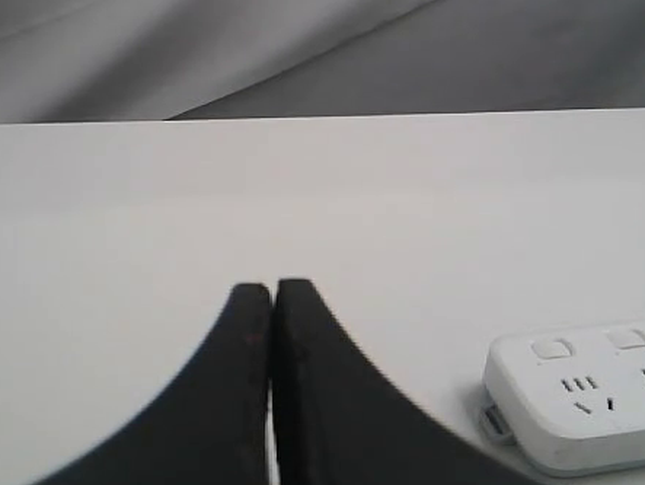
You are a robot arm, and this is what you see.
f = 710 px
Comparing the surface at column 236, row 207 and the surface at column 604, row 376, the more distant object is the surface at column 236, row 207.
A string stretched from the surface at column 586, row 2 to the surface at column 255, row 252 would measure 32.0 inches.
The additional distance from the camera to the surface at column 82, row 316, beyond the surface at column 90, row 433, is 2.9 inches.
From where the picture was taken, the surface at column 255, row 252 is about 19.0 inches away.
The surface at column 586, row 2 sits 42.1 inches from the camera.
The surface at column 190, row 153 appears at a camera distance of 24.1 inches.
